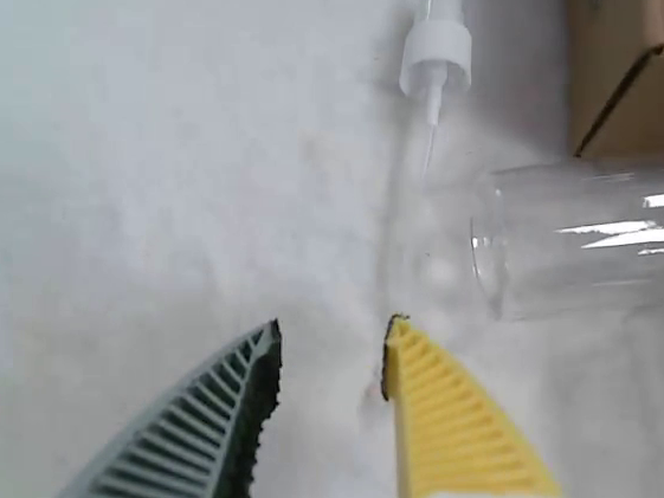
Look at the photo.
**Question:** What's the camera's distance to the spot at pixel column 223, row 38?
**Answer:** The spot at pixel column 223, row 38 sits about 20.5 cm away.

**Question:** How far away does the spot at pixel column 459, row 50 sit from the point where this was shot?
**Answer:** 17.0 cm, roughly.

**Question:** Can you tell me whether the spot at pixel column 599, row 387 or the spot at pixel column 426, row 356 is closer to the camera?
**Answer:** That would be the spot at pixel column 426, row 356.

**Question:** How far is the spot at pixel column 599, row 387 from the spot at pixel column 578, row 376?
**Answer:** It's about 0.6 cm.

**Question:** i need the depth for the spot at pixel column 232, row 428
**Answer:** I'd say 9.3 cm.

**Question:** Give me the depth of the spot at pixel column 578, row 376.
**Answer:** Approximately 15.4 cm.

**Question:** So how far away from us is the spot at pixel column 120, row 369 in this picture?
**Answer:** Its depth is about 16.8 cm.

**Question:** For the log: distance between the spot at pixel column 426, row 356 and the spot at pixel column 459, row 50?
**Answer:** Best guess: 10.0 cm.

